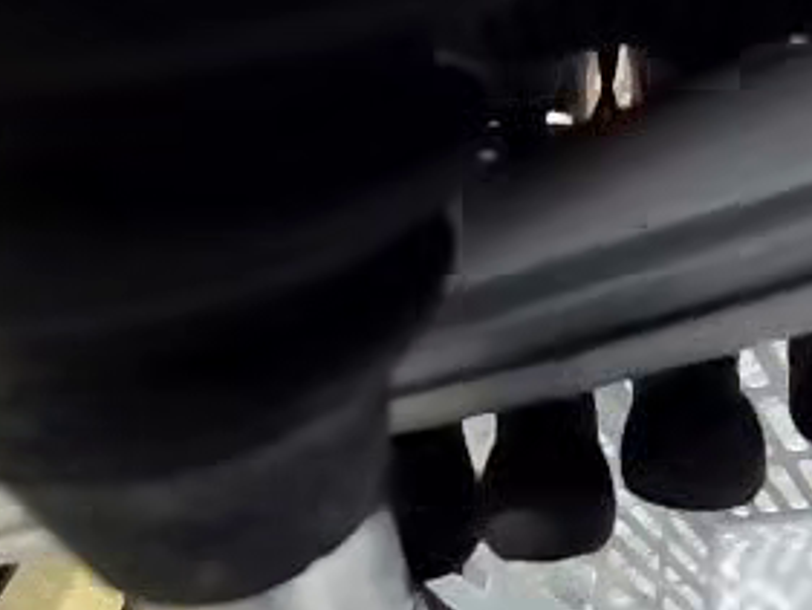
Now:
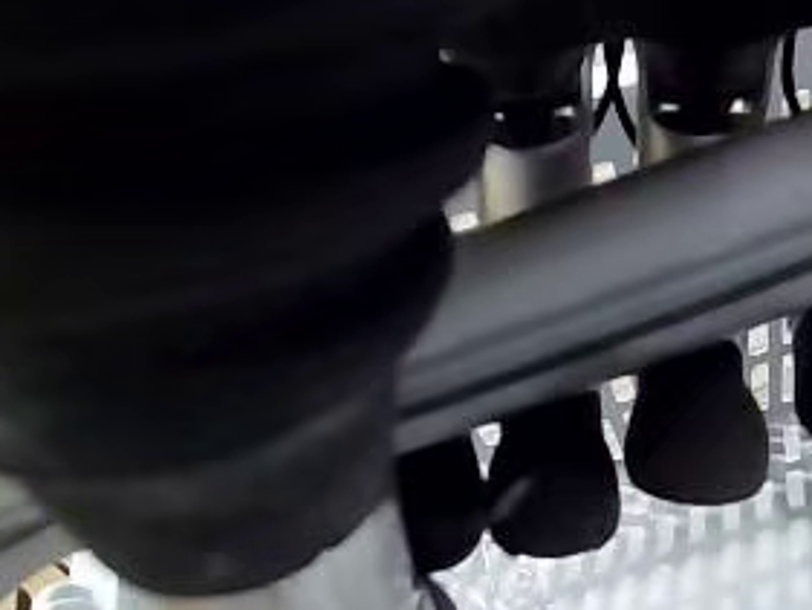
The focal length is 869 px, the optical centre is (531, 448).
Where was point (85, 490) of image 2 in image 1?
on the gripper
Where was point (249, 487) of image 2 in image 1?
on the gripper
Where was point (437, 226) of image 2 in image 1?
on the gripper
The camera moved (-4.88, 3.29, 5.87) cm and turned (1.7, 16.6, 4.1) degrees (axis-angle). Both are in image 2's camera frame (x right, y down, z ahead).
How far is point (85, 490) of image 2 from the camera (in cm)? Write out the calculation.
Match in image 1: it moves with the camera, so can't triangulate
Depth by eye: about 6.0 cm
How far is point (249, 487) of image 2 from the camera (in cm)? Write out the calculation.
Match in image 1: it moves with the camera, so can't triangulate
Depth by eye: about 6.2 cm
